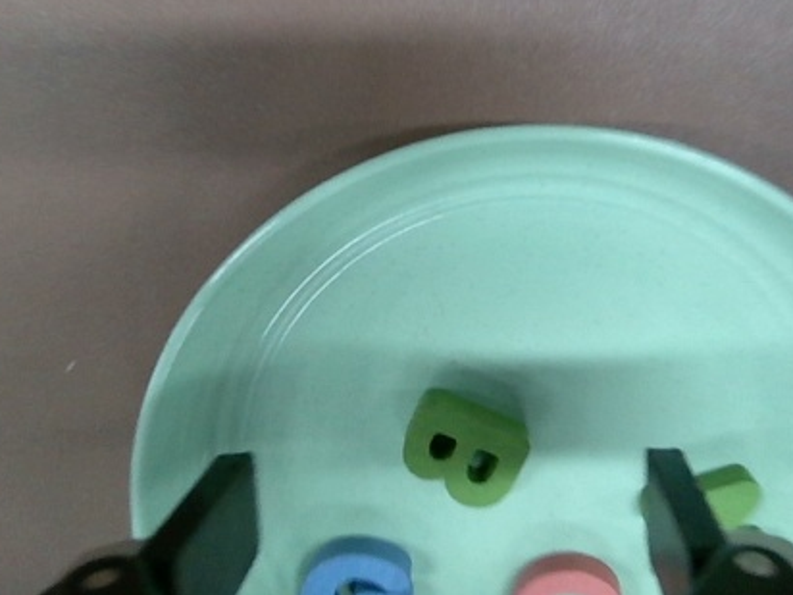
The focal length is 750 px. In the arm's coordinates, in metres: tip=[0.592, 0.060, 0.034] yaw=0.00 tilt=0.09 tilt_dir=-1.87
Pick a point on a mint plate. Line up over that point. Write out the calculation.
Mint plate: pixel (534, 218)
Where the gripper would land: (457, 416)
Gap right in the image ≈ 0.019 m
Gap up in the image ≈ 0.050 m
Image right, in the arm's axes = (cos(yaw), sin(yaw)) = (cos(0.00), sin(0.00)) = (1.000, 0.000)
Image up, in the arm's axes = (-sin(yaw), cos(yaw)) = (0.000, 1.000)
Move = gap right × image right + gap up × image up = 0.019 × (1.000, 0.000) + 0.050 × (0.000, 1.000) = (0.019, 0.050) m
New position = tip + move = (0.592, 0.060) + (0.019, 0.050) = (0.611, 0.110) m
Distance to move = √(0.019² + 0.050²) = 0.053 m
Already lined up (within 0.02 m)? 0.053 ≥ 0.02, so no
